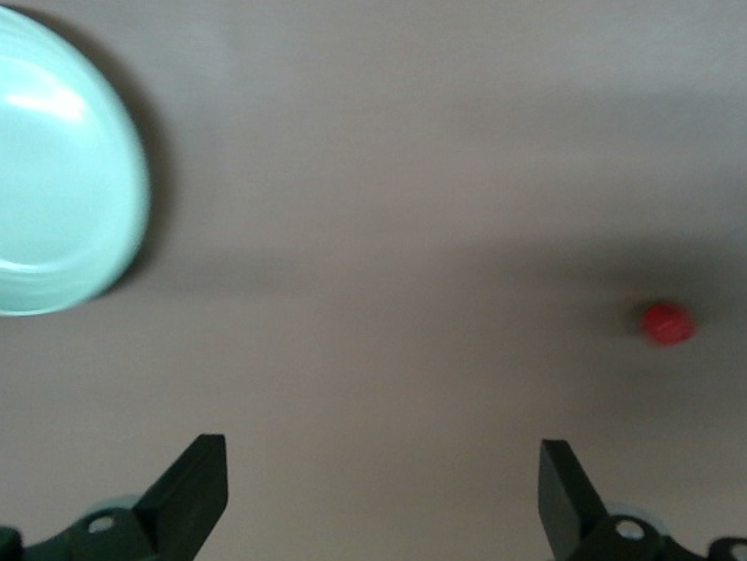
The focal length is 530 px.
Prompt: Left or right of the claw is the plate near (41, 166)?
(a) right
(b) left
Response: (b) left

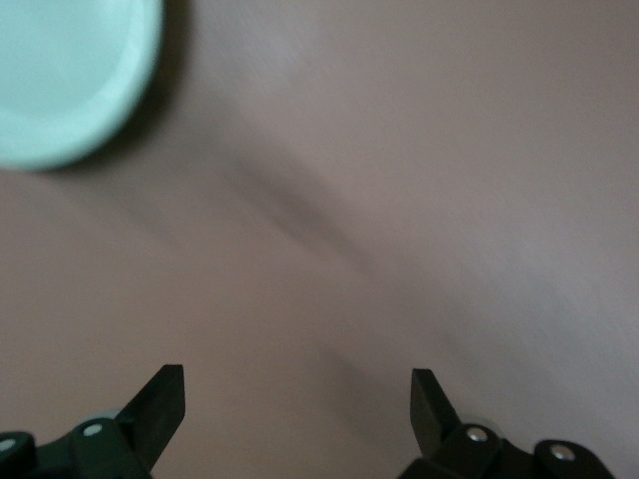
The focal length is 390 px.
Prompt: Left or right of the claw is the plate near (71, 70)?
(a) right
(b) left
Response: (b) left

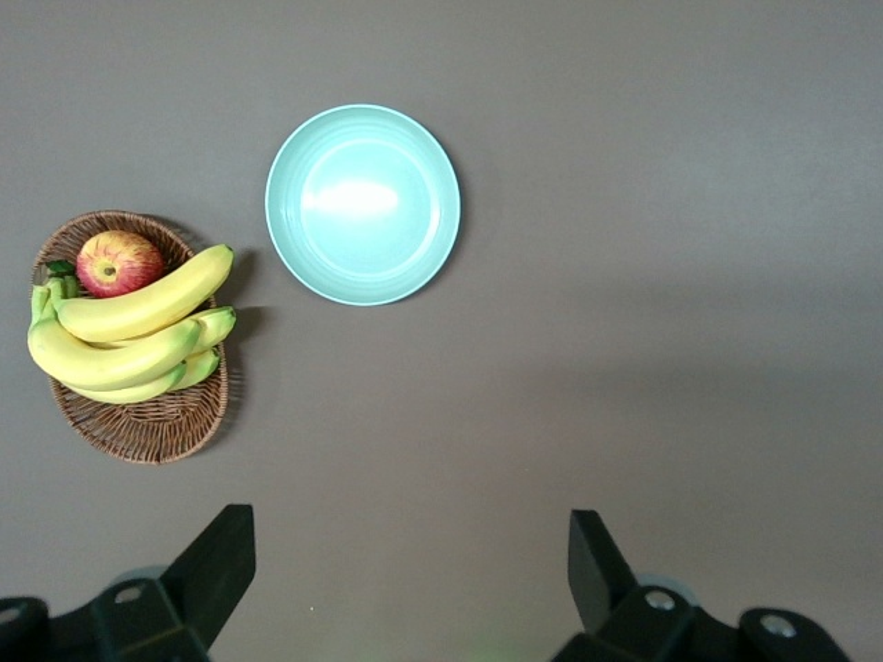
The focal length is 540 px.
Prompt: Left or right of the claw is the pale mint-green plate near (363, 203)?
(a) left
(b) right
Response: (a) left

